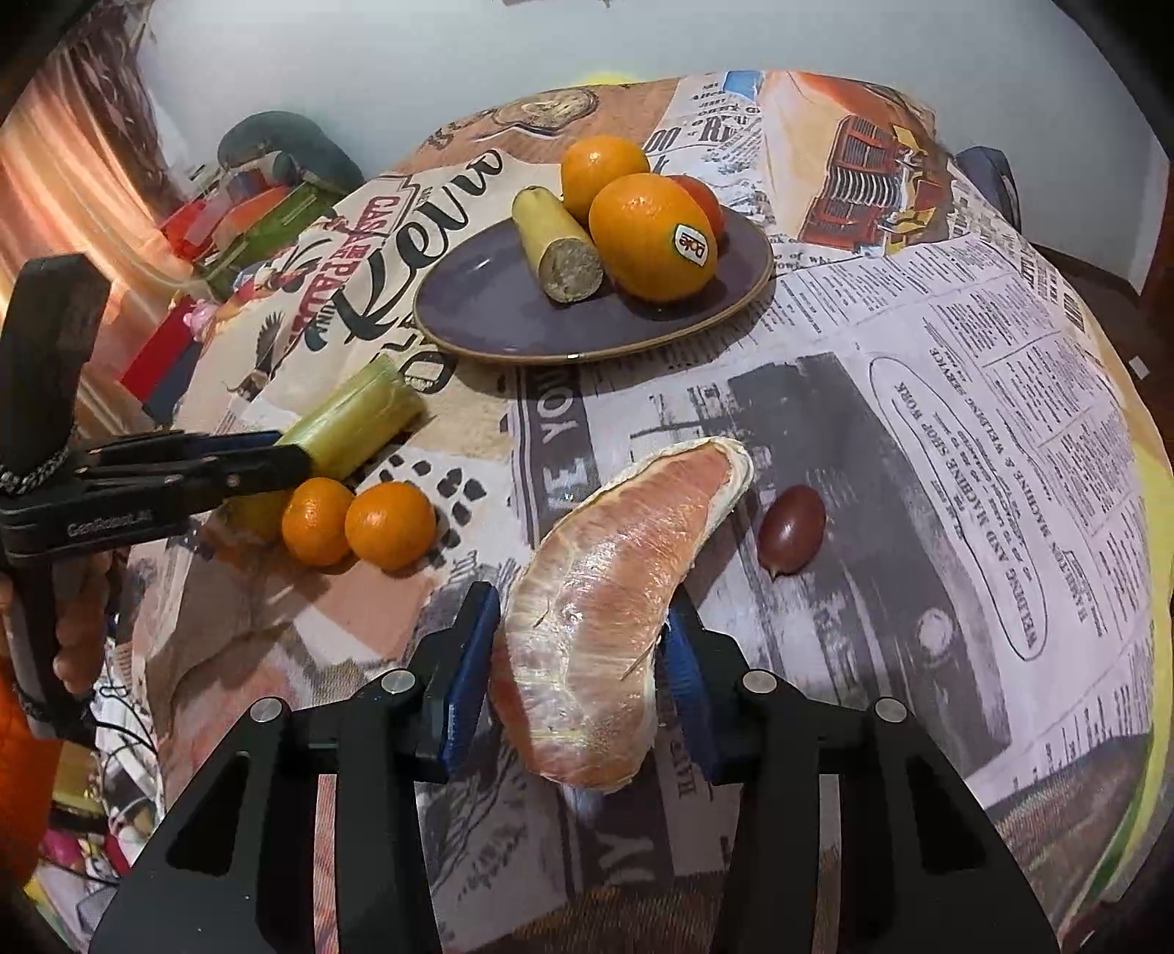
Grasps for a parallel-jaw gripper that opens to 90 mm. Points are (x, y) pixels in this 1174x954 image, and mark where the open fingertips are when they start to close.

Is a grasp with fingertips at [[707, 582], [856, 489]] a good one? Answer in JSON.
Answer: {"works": true}

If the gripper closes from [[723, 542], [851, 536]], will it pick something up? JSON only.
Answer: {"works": true}

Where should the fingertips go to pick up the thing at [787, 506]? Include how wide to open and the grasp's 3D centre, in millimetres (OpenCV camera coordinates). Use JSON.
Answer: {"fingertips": [[728, 514], [852, 553]], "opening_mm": 43, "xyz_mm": [67, 15, 129]}

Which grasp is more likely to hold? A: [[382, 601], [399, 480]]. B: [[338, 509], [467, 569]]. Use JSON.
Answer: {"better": "A", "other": "blocked"}

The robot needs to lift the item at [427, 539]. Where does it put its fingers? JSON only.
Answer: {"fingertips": [[352, 589], [448, 478]]}

